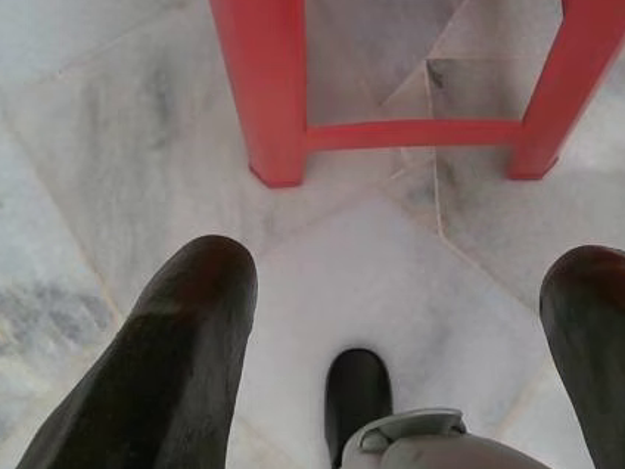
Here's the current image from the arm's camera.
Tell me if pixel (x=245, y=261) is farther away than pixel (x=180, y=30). no
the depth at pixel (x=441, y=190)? 66 cm
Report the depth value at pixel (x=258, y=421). 64 cm
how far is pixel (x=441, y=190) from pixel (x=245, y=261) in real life 58 cm
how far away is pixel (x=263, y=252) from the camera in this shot 67 cm
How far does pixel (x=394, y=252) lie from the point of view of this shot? 66 cm
